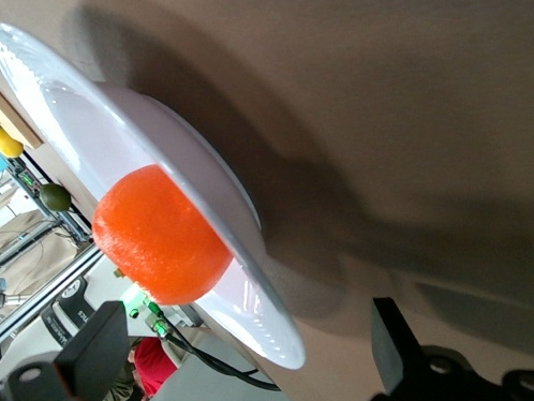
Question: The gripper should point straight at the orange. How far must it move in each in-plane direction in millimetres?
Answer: 46 left; 25 up

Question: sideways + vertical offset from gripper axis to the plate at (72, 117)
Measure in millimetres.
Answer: 104 left; 72 up

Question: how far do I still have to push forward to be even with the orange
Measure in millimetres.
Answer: 21

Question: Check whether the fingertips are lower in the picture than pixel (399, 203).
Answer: yes

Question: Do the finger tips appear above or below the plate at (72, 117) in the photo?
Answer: below

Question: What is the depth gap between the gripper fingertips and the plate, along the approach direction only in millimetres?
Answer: 77

